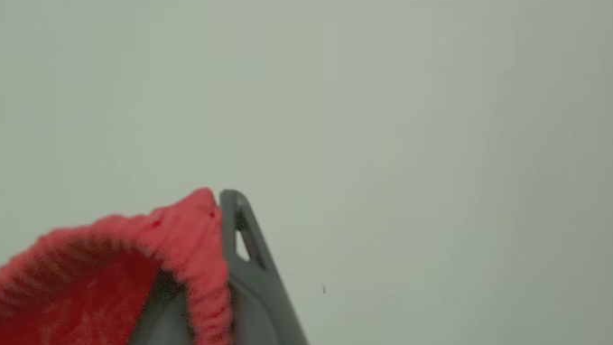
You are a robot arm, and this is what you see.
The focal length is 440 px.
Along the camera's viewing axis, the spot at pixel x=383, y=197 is 0.531 metres out.
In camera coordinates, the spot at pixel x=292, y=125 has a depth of 0.503 metres.
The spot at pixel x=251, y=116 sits 0.491 metres from the camera.
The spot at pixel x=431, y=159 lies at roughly 0.541 metres from the camera.
